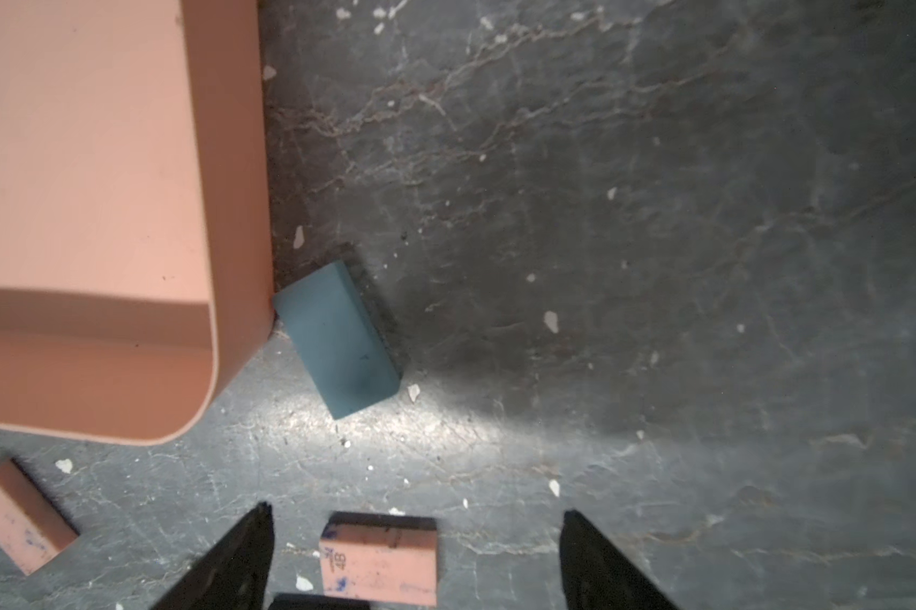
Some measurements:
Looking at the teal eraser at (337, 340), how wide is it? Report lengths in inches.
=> 1.0 inches
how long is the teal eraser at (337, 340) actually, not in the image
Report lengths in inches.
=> 1.7 inches
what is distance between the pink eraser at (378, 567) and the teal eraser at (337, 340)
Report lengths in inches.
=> 3.3 inches
